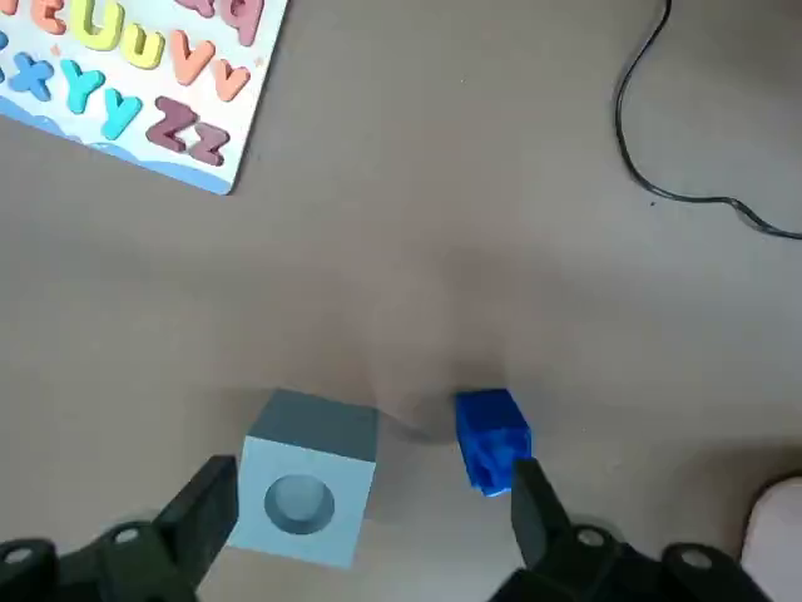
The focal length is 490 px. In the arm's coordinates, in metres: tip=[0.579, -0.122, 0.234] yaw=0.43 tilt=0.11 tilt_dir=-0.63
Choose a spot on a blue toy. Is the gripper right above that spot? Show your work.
Blue toy: pixel (494, 433)
Where the gripper would land: (381, 306)
Error right in the image ≈ 0.079 m
Error up in the image ≈ -0.079 m
Image right, in the arm's axes = (cos(yaw), sin(yaw)) = (cos(0.43), sin(0.43)) = (0.909, 0.417)
Image up, in the arm's axes = (-sin(yaw), cos(yaw)) = (-0.417, 0.909)
Move = error right · image right + error up · image up = 0.079 · (0.909, 0.417) + (-0.079) · (-0.417, 0.909) = (0.105, -0.039) m
Target = tip + move = (0.579, -0.122) + (0.105, -0.039) = (0.684, -0.161) m
Length of the move = √(0.105² + (-0.039)²) = 0.112 m
Lined up (within 0.02 m)? 0.112 ≥ 0.02, so no
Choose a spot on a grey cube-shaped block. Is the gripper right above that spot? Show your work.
Grey cube-shaped block: pixel (307, 464)
Where the gripper would land: (381, 306)
Error right in the image ≈ -0.051 m
Error up in the image ≈ -0.092 m
Image right, in the arm's axes = (cos(yaw), sin(yaw)) = (cos(0.43), sin(0.43)) = (0.909, 0.417)
Image up, in the arm's axes = (-sin(yaw), cos(yaw)) = (-0.417, 0.909)
Move = error right · image right + error up · image up = -0.051 · (0.909, 0.417) + (-0.092) · (-0.417, 0.909) = (-0.008, -0.105) m
Target = tip + move = (0.579, -0.122) + (-0.008, -0.105) = (0.571, -0.227) m
Length of the move = √((-0.008)² + (-0.105)²) = 0.105 m
Lined up (within 0.02 m)? 0.105 ≥ 0.02, so no
